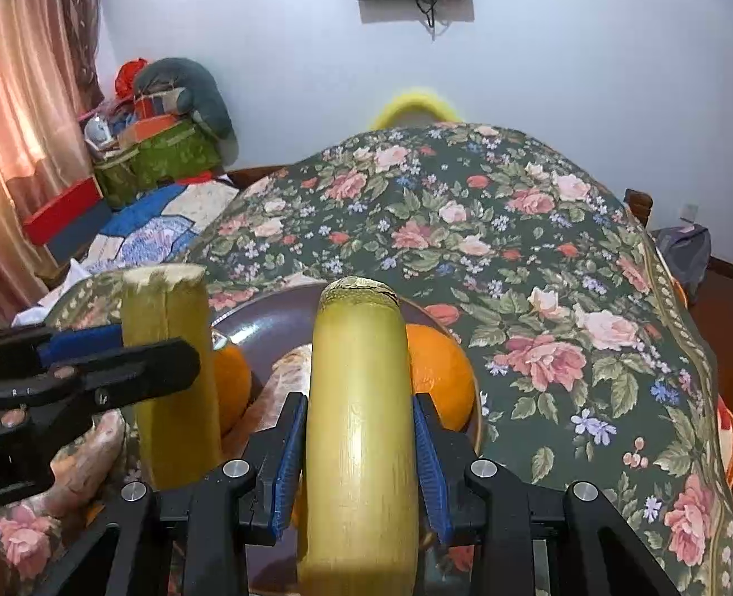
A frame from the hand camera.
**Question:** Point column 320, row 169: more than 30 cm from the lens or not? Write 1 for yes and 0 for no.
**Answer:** 1

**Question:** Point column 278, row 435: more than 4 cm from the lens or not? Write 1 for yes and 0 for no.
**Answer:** 1

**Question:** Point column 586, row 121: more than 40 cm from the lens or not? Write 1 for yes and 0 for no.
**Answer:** 1

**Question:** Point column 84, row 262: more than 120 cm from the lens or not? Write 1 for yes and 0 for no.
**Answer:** 0

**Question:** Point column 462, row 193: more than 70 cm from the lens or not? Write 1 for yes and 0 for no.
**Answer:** 0

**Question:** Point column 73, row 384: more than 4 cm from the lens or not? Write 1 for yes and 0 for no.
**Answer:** 1

